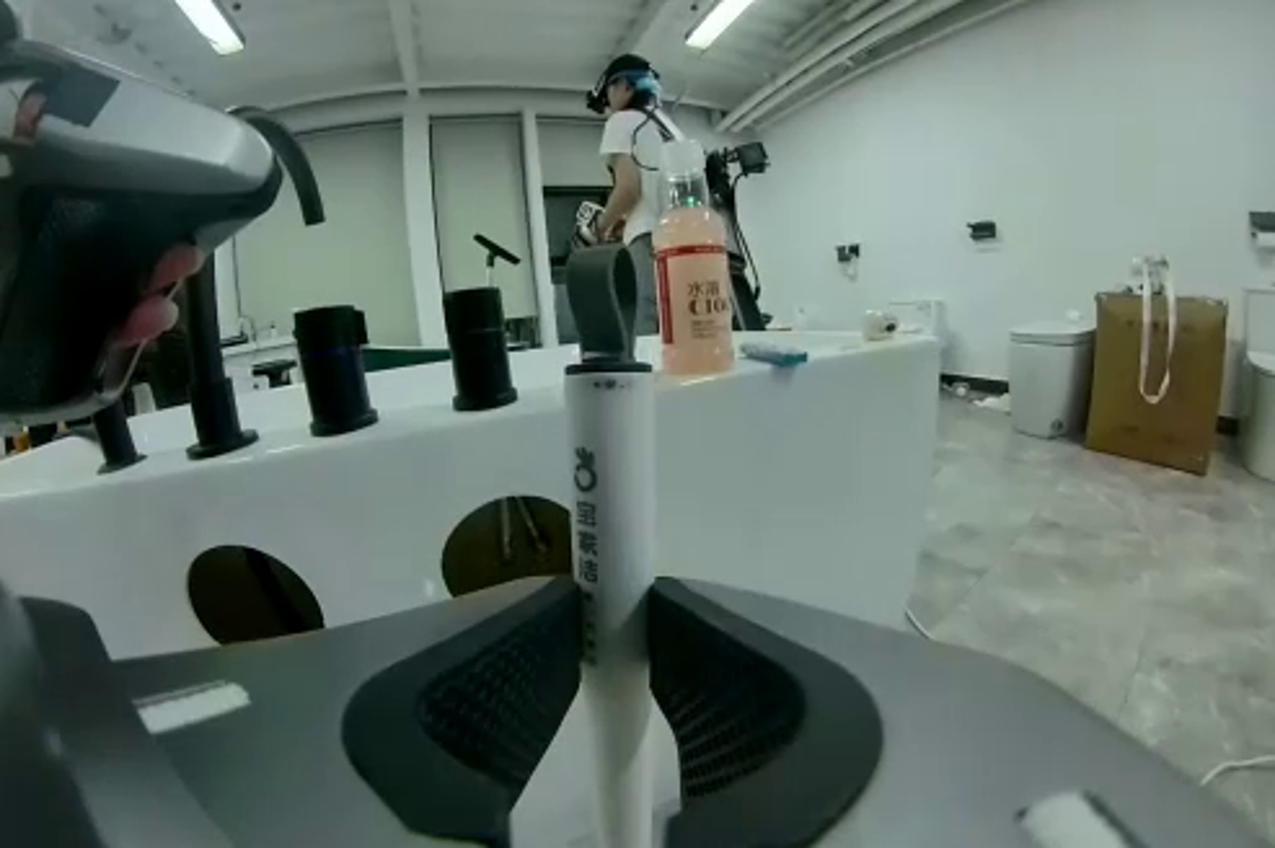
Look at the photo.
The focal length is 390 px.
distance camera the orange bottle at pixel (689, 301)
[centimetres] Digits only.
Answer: 28.2
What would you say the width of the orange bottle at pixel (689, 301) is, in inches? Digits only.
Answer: 2.2
